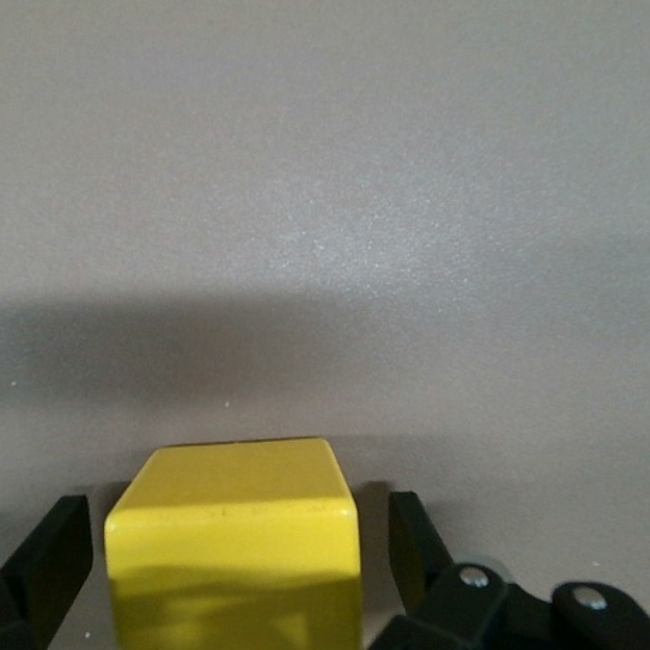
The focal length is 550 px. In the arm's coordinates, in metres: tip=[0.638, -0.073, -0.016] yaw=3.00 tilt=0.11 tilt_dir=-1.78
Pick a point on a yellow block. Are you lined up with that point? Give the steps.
Yellow block: pixel (234, 552)
Where the gripper would land: (240, 512)
Error right in the picture ≈ 0.001 m
Error up in the picture ≈ 0.012 m, ignoring height (the point only appears below the landing spot because of the viewpoint)
Picture right, in the arm's axes = (cos(yaw), sin(yaw)) = (cos(3.00), sin(3.00)) = (-0.990, 0.141)
Picture up, in the arm's axes = (-sin(yaw), cos(yaw)) = (-0.141, -0.990)
Move = error right × picture right + error up × picture up = 0.001 × (-0.990, 0.141) + 0.012 × (-0.141, -0.990) = (-0.003, -0.012) m
Goal = tip + move = (0.638, -0.073) + (-0.003, -0.012) = (0.635, -0.085) m
Length of the move = √((-0.003)² + (-0.012)²) = 0.012 m
Lined up (within 0.02 m)? 0.012 < 0.02, so yes
